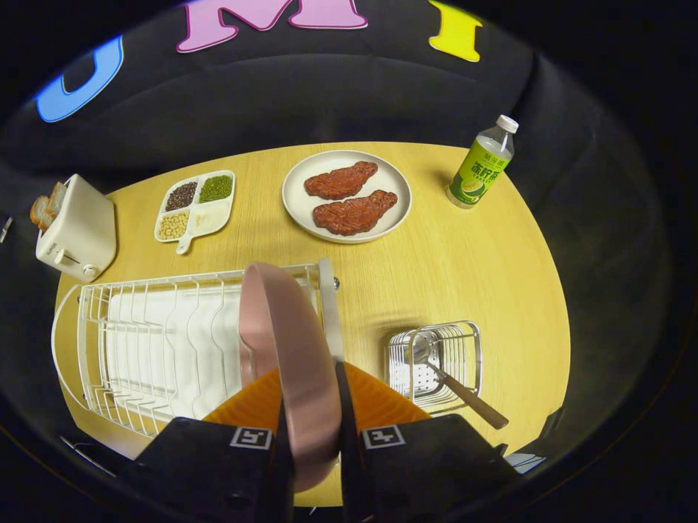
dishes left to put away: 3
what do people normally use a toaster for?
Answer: it's used for browning slices of bread.
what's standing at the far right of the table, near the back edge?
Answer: a bottle with a green label
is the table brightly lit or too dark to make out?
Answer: the table is brightly lit and easy to make out.
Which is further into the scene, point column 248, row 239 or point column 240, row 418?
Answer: point column 248, row 239
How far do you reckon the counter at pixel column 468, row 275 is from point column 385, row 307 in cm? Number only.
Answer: 13.9
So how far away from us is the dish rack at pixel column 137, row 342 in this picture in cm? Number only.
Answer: 23.6
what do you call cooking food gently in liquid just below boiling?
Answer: simmering
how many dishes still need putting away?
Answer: there are 3 dishes left to put away.
